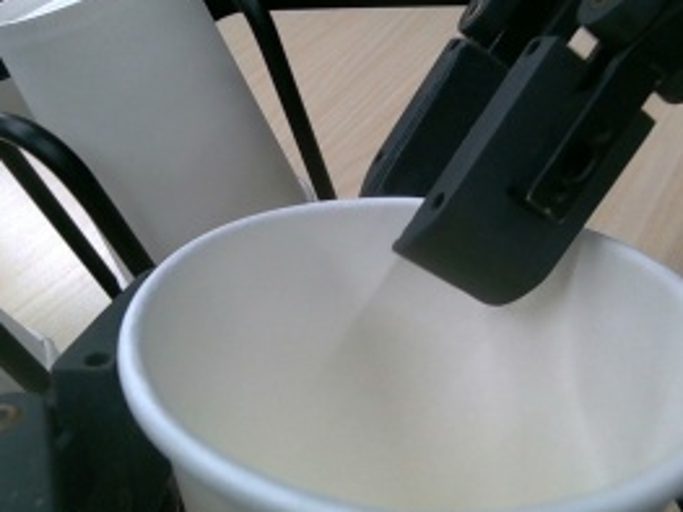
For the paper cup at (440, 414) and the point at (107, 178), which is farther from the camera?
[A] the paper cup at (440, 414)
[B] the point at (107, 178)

B

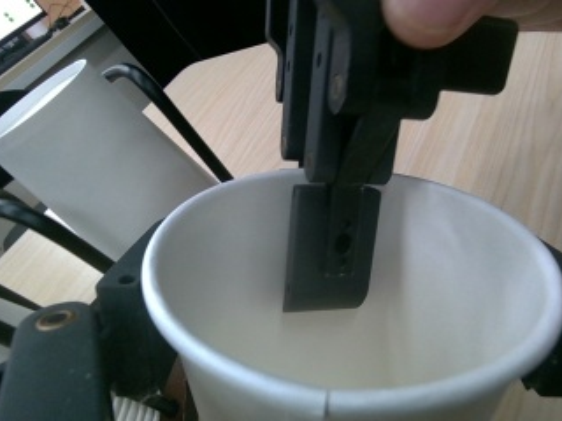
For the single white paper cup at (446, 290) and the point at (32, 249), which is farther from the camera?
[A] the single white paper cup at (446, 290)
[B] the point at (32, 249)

B

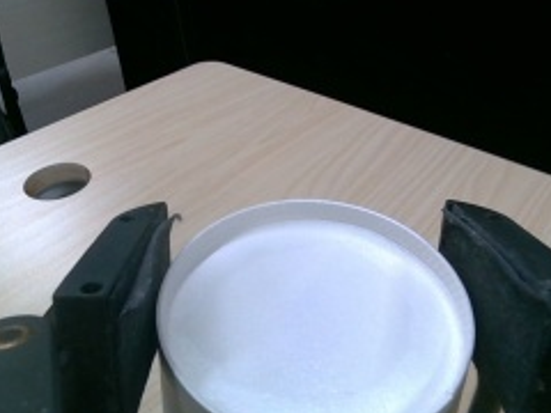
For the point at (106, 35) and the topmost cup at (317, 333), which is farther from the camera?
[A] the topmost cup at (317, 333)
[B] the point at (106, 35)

B

